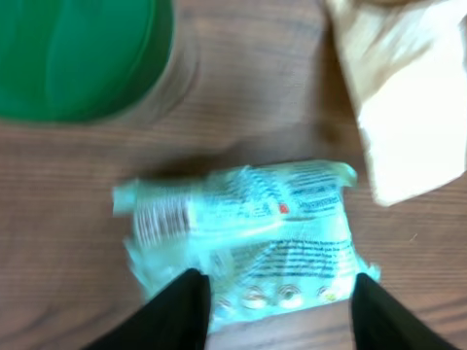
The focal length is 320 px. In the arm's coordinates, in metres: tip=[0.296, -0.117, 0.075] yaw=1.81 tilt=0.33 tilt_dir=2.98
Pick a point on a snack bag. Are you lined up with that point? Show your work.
Snack bag: at (450, 62)
Going straight down, the gripper lands at: (263, 238)
Offset right in the picture: about 0.069 m
Offset up in the picture: about 0.074 m
Picture right, in the arm's axes = (cos(yaw), sin(yaw)) = (cos(1.81), sin(1.81)) = (-0.237, 0.972)
Picture up, in the arm's axes = (-sin(yaw), cos(yaw)) = (-0.972, -0.237)
Move = offset right * picture right + offset up * picture up = 0.069 * (-0.237, 0.972) + 0.074 * (-0.972, -0.237) = (-0.088, 0.050) m
Goal = tip + move = (0.296, -0.117) + (-0.088, 0.050) = (0.208, -0.067) m
Length of the move = sqrt((-0.088)^2 + 0.050^2) = 0.101 m
Lined up (within 0.02 m)? 0.101 >= 0.02, so no
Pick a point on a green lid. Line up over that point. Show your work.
Green lid: at (66, 56)
Going straight down, the gripper lands at: (263, 238)
Offset right in the picture: about -0.052 m
Offset up in the picture: about 0.064 m
Picture right, in the arm's axes = (cos(yaw), sin(yaw)) = (cos(1.81), sin(1.81)) = (-0.237, 0.972)
Picture up, in the arm's axes = (-sin(yaw), cos(yaw)) = (-0.972, -0.237)
Move = offset right * picture right + offset up * picture up = -0.052 * (-0.237, 0.972) + 0.064 * (-0.972, -0.237) = (-0.050, -0.066) m
Goal = tip + move = (0.296, -0.117) + (-0.050, -0.066) = (0.246, -0.183) m
Length of the move = sqrt((-0.050)^2 + (-0.066)^2) = 0.083 m
Lined up before moving (within 0.02 m)? 0.083 >= 0.02, so no
